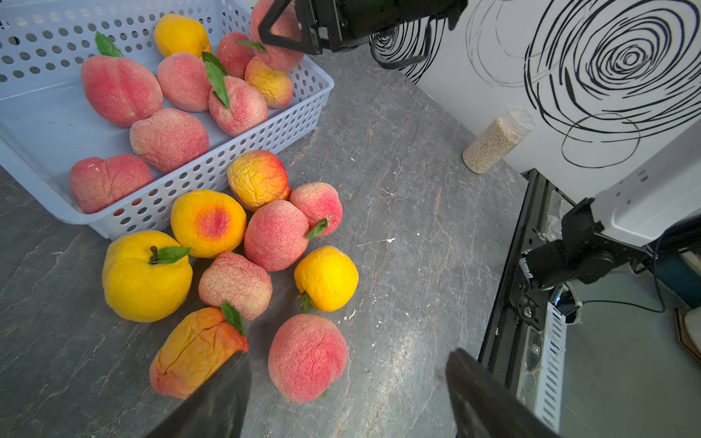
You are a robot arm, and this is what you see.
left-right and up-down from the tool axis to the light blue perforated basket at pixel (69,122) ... 33.5 centimetres to the left and 5.4 centimetres up
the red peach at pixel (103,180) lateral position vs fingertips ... 22.9 centimetres to the left
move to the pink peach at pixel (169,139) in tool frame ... 19.5 centimetres to the left, 4.2 centimetres up and 21.4 centimetres forward
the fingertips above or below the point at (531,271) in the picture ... below
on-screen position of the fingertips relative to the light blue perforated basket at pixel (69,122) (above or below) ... below
